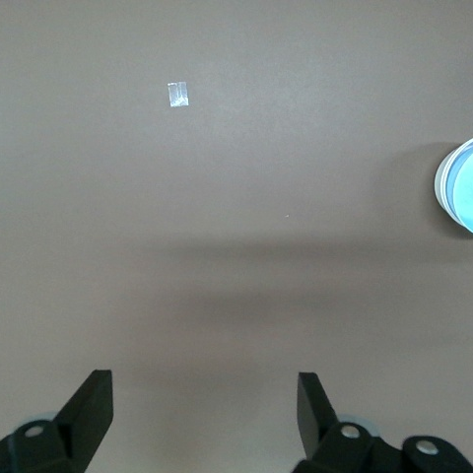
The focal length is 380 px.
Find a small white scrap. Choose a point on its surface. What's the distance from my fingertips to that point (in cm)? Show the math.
Where the fingertips would meet: pixel (205, 385), depth ≈ 16.4 cm
Small white scrap: pixel (178, 94), depth ≈ 50.3 cm
Forward = object depth - fingertip depth = 50.3 - 16.4 = 33.9 cm
Right of the fingertips ≈ -5.7 cm
Down from the fingertips ≈ -25.6 cm
Distance = √(forward² + right² + down²) = √(33.9² + (-5.7)² + (-25.6)²) = 42.9 cm
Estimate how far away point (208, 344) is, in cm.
57.8
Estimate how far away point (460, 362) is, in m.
0.555
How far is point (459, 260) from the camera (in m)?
0.524
